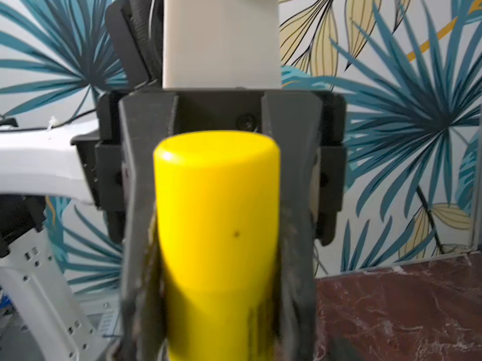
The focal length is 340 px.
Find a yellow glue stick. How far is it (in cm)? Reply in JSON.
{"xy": [216, 171], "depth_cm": 5.9}
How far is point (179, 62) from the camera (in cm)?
14.1
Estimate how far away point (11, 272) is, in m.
0.381
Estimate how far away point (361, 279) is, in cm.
71.7
